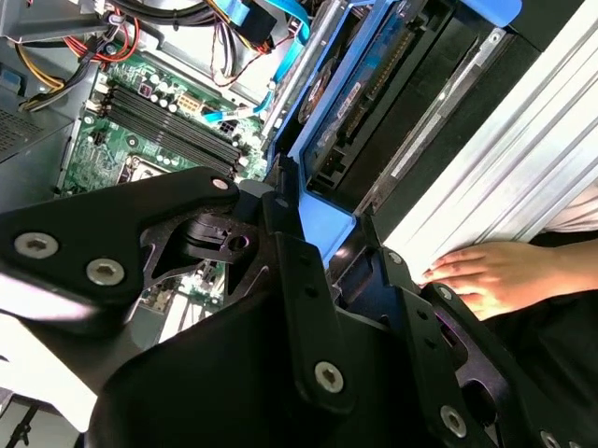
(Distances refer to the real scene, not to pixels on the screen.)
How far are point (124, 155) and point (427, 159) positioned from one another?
0.304m

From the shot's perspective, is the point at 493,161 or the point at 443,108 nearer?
the point at 443,108

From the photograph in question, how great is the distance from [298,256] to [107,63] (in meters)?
0.328

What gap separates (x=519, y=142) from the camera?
1.308 feet

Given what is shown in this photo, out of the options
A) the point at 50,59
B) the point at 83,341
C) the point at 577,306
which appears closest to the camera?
the point at 83,341

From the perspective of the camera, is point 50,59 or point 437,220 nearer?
point 50,59

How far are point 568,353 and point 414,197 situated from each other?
22.88 inches

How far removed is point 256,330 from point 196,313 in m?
0.418

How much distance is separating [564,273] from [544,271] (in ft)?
0.078

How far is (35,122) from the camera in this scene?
33.4 centimetres

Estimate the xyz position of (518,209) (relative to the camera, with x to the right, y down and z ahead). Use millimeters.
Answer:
(265, -15, 441)

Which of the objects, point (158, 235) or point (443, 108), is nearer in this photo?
point (158, 235)

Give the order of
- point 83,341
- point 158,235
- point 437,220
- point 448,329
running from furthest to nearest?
1. point 437,220
2. point 448,329
3. point 158,235
4. point 83,341

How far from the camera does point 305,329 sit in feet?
0.234

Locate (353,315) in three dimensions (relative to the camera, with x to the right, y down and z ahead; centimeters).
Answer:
(1.4, 2.4, 9.3)

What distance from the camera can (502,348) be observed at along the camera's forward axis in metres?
0.103

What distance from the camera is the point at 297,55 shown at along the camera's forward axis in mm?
270

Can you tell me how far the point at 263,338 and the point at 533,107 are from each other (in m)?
0.421

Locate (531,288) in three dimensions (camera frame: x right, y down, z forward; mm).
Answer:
(276, 79, 433)

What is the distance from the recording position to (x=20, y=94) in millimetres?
353

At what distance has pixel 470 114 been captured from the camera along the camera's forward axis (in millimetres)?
208

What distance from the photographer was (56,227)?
69 millimetres

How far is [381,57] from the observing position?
0.128 meters
